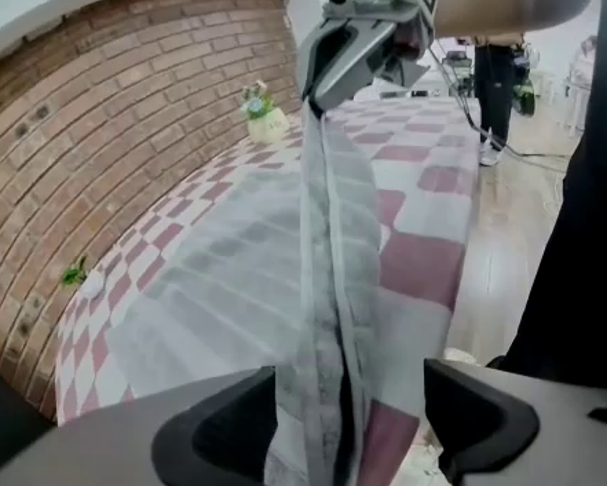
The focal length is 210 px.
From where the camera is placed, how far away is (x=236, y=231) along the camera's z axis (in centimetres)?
28.6

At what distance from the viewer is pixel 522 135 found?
62.67 inches

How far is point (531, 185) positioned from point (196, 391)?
2.230 metres

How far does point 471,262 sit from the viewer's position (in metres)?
0.910

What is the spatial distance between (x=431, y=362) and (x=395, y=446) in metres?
0.052

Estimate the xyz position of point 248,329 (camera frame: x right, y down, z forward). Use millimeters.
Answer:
(-48, 72, 168)

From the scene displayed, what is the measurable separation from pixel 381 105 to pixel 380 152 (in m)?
0.432

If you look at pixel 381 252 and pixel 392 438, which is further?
pixel 381 252

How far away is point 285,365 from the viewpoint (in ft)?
0.438

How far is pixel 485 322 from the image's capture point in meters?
0.678

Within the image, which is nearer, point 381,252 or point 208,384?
point 208,384

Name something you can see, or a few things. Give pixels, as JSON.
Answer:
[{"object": "towel strip", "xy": [315, 358]}]

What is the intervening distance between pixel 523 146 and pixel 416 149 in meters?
2.694

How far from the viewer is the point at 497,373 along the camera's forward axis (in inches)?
2.10

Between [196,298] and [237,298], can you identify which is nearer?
[237,298]

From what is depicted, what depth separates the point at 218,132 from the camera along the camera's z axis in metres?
0.751

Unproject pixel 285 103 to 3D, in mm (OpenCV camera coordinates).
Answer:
(-110, -682, 942)

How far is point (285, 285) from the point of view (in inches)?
7.33
